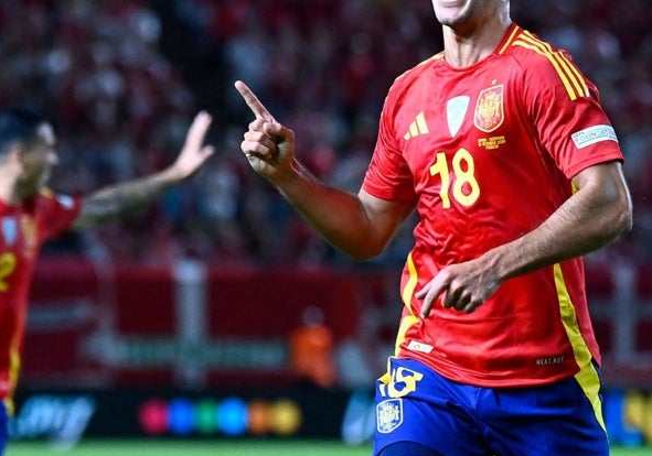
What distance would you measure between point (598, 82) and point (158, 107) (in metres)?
6.07

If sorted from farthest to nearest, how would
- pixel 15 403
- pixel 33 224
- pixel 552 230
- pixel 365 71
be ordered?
1. pixel 365 71
2. pixel 15 403
3. pixel 33 224
4. pixel 552 230

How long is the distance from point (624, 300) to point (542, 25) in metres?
9.77

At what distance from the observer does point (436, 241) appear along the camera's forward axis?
1124 centimetres

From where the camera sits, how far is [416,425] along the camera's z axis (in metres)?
10.8

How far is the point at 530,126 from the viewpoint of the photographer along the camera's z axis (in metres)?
10.9

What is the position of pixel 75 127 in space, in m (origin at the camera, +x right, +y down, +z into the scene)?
(-2.85, -1.15, 45.79)

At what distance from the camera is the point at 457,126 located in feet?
36.4

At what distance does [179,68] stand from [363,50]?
2477 mm

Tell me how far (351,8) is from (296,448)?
1069cm

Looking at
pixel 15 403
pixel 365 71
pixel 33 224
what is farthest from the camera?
pixel 365 71

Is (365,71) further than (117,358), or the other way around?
(365,71)

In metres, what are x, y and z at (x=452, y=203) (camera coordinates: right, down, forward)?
(0.35, -0.07, 11.15)

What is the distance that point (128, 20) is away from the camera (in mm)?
48849

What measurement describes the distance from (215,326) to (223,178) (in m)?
3.50

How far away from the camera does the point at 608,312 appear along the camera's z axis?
44021 mm

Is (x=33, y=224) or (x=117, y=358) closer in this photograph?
(x=33, y=224)

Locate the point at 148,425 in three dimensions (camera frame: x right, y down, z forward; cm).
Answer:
(-186, 207, 4202)

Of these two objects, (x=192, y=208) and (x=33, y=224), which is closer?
(x=33, y=224)

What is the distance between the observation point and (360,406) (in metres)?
42.7

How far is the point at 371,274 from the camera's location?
141 feet

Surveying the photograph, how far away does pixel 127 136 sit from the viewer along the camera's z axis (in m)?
45.9

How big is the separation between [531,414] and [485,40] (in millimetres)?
1115
